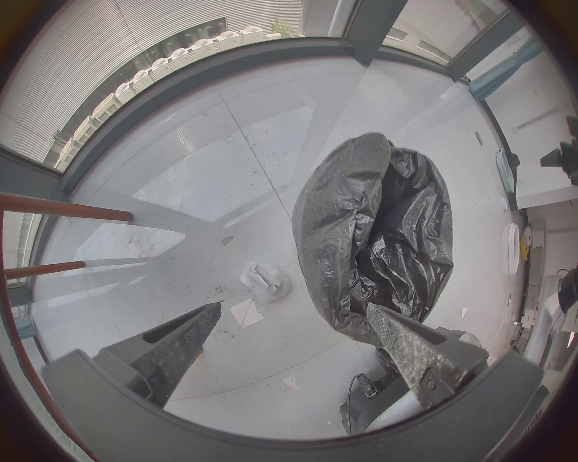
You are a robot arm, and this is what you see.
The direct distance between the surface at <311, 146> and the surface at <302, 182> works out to 0.117 metres.
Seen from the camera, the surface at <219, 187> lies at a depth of 0.369 metres.
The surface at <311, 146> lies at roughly 0.404 metres from the camera.
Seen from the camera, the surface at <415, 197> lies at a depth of 0.161 metres.
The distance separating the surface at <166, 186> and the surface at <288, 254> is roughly 0.381 metres.
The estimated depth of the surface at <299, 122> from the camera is 0.403 metres.
